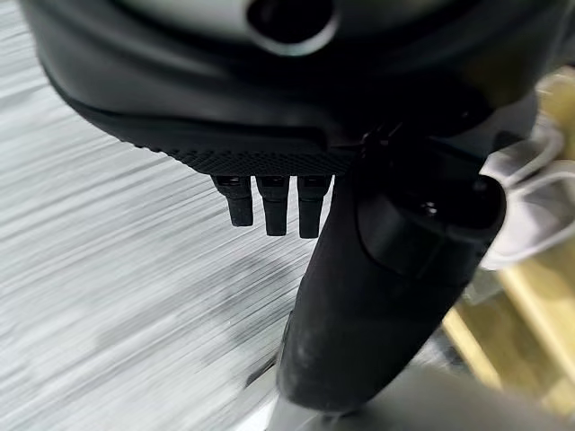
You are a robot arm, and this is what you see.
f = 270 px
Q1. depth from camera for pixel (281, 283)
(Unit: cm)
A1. 58.8 centimeters

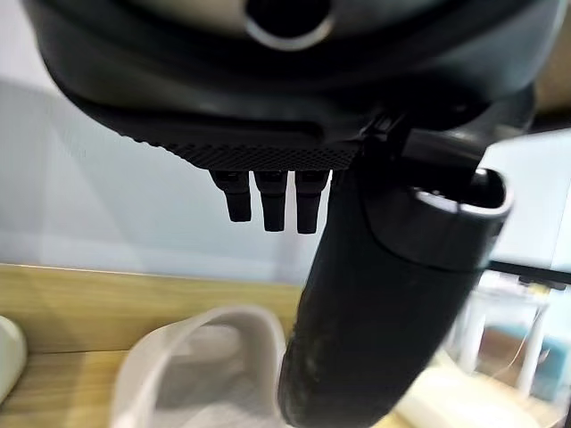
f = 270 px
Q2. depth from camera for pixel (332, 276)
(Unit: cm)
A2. 7.0 centimeters

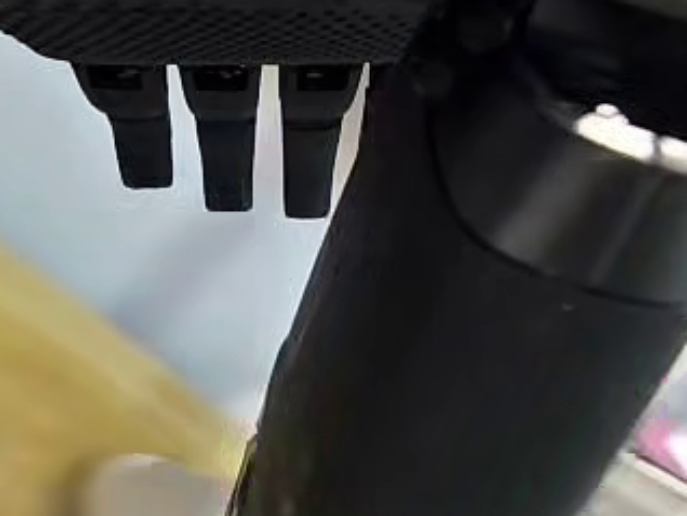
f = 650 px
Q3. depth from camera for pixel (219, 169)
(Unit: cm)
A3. 17.0 centimeters

